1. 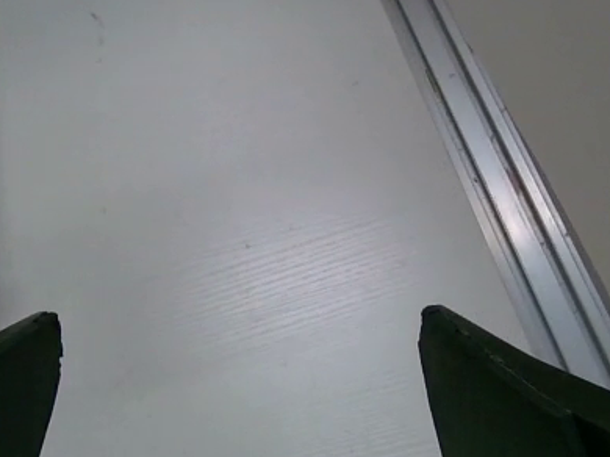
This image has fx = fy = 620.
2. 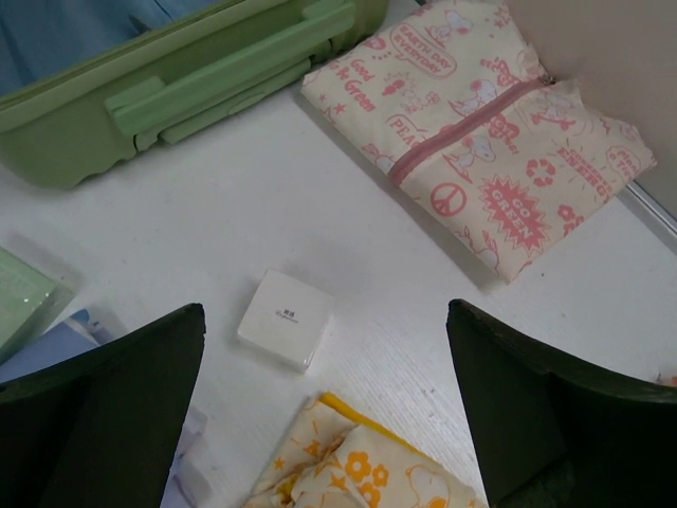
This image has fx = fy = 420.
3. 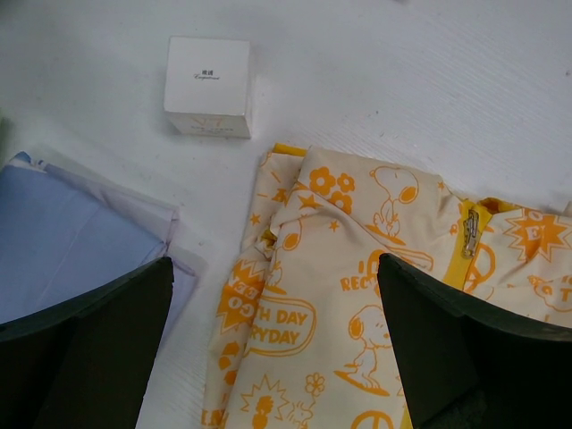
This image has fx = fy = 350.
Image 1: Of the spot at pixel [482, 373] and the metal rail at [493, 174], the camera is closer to the spot at pixel [482, 373].
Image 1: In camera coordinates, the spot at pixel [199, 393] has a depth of forty-four centimetres.
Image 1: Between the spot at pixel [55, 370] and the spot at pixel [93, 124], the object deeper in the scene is the spot at pixel [93, 124].
